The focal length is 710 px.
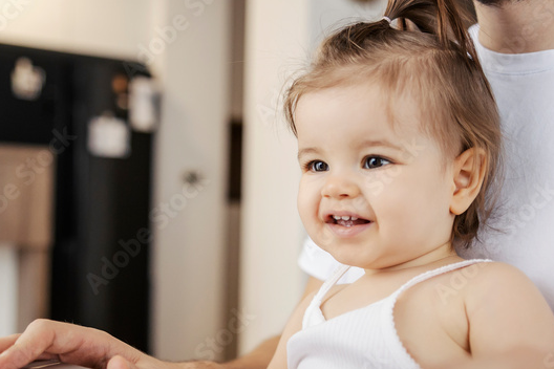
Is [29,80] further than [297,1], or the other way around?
[29,80]

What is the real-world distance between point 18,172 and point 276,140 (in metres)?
1.59

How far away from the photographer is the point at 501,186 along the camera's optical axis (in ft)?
3.13

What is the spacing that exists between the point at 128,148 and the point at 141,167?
15 cm

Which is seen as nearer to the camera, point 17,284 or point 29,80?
point 17,284

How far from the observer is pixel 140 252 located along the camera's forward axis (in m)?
4.52

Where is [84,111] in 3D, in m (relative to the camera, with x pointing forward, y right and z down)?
(4.28, -1.16, -0.44)

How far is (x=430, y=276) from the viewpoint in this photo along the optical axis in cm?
80

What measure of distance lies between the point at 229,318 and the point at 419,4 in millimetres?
4348

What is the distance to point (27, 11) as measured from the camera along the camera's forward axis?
4689 mm

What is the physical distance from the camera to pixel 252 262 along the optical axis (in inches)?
150

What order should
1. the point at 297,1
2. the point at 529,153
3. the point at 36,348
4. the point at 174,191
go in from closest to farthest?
the point at 36,348
the point at 529,153
the point at 297,1
the point at 174,191

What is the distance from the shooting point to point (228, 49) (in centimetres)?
533

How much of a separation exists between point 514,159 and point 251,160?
2.88m

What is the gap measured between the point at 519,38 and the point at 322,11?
255cm

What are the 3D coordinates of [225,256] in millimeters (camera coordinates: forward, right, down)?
(5210, -385, 533)

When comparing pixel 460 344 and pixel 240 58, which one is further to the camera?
pixel 240 58

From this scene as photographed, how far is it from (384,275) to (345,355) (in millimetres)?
140

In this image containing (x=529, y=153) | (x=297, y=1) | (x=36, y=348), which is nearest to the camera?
(x=36, y=348)

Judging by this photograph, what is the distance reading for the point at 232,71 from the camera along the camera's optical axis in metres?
5.33

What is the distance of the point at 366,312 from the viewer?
31.0 inches

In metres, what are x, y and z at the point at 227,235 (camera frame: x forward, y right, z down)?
(5.28, -0.37, 0.38)

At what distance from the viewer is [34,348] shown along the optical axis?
739 mm
